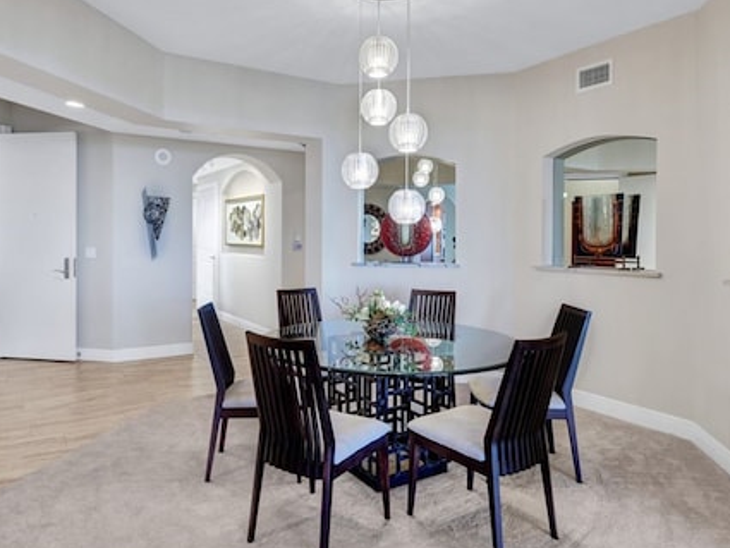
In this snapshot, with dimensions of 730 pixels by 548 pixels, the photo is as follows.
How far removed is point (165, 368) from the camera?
17.2ft

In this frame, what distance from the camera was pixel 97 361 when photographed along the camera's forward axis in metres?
5.38

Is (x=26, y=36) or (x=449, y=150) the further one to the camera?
(x=449, y=150)

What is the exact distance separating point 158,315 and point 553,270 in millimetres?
3967

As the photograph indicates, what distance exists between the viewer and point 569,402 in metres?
3.01

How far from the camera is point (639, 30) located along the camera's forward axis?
3745 millimetres

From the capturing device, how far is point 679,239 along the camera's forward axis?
363cm

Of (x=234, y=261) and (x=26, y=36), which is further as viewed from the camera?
(x=234, y=261)

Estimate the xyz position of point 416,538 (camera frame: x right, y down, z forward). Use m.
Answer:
(0.21, 1.13, 2.39)

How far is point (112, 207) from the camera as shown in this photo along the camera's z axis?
5.36 metres

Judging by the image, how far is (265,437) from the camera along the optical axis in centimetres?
238

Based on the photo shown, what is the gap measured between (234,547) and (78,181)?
4410 millimetres

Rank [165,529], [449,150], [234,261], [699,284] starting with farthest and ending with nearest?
[234,261] > [449,150] > [699,284] > [165,529]

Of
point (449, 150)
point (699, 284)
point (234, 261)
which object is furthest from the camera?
point (234, 261)

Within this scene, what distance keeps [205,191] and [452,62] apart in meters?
6.24

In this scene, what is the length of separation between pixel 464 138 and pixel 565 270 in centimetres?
141

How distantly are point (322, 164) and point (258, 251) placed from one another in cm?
277

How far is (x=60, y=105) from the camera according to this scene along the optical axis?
13.1 ft

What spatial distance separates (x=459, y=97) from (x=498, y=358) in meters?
2.80

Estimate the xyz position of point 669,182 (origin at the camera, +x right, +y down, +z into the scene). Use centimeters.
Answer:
(200, -61, 369)

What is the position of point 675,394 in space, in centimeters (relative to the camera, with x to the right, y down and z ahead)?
(202, 78, 372)

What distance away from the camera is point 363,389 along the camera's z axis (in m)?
3.51

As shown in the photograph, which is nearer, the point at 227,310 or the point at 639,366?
the point at 639,366
